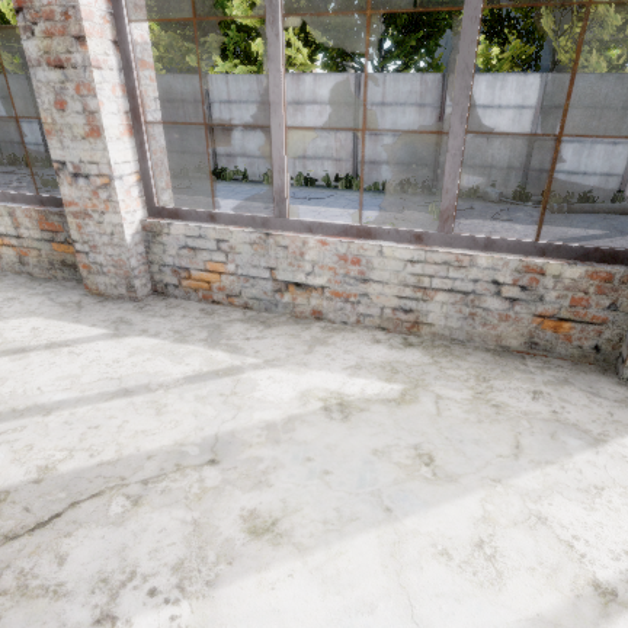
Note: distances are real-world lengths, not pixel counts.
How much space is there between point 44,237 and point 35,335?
1424 millimetres

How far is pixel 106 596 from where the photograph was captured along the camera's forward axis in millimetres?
1672

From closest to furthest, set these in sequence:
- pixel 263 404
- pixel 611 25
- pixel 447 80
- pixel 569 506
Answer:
pixel 569 506 < pixel 263 404 < pixel 447 80 < pixel 611 25

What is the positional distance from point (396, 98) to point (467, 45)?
15063 mm

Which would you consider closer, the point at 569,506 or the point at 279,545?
the point at 279,545

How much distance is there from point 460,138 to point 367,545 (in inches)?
102

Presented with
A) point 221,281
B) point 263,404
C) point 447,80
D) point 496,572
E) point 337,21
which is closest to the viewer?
point 496,572

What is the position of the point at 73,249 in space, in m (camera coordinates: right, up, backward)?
(-2.29, 0.59, -4.64)

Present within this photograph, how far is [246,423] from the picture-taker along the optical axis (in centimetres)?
263

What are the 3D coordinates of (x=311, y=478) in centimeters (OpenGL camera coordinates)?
(-1, -81, -221)

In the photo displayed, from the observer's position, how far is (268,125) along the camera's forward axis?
61.4 ft

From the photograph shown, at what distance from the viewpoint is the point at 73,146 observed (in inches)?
155

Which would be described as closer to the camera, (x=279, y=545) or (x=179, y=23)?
(x=279, y=545)

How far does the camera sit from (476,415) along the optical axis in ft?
8.78

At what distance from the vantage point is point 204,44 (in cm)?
2133

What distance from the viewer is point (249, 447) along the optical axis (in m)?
2.44

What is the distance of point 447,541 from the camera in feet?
6.09

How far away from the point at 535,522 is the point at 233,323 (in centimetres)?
269

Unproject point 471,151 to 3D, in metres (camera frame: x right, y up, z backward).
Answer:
(5.49, 5.53, -16.38)

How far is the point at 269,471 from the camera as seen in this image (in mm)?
2265

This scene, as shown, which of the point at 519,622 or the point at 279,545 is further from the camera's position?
the point at 279,545

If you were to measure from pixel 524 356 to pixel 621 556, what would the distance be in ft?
5.64

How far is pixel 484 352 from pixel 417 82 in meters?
15.4
